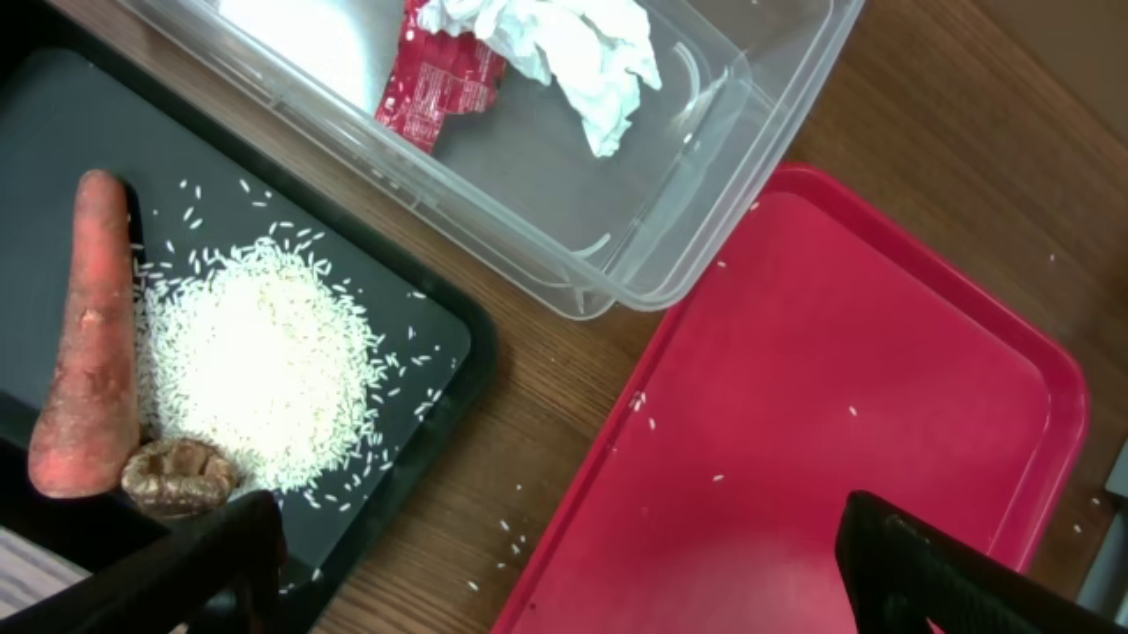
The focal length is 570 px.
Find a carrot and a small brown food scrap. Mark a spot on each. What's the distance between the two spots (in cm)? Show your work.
Carrot: at (89, 428), depth ≈ 24.0 cm
Small brown food scrap: at (178, 476), depth ≈ 25.4 cm
Gap across the image ≈ 3.8 cm
Depth gap = 25.4 - 24.0 = 1.4 cm
Total distance = √(gap across the image² + depth gap²) = √(3.8² + 1.4²) = 4.0 cm
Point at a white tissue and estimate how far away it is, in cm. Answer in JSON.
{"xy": [577, 41], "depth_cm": 29.1}
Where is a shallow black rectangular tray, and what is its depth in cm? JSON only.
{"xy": [92, 115], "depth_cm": 27.0}
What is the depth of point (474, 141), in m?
0.31
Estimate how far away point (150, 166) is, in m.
0.28
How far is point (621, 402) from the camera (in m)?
0.32
